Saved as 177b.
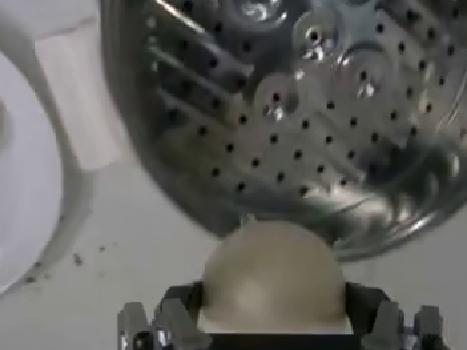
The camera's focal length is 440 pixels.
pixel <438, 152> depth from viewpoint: 342 mm
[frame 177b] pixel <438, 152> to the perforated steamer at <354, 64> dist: 99 mm
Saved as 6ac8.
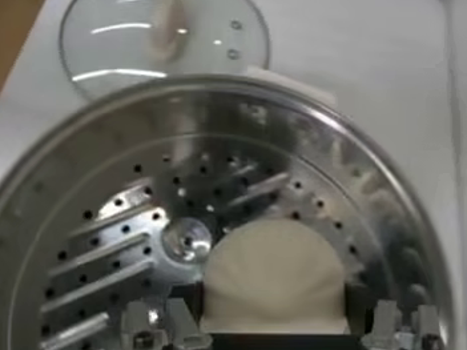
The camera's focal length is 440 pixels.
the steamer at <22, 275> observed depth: 310 mm
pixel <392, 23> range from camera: 674 mm
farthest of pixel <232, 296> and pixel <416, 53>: pixel <416, 53>
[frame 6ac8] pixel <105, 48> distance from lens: 596 mm
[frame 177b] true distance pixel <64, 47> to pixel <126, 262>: 240 mm
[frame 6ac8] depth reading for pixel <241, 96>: 332 mm
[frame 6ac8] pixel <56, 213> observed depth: 335 mm
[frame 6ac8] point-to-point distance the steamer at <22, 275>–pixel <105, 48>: 374 mm
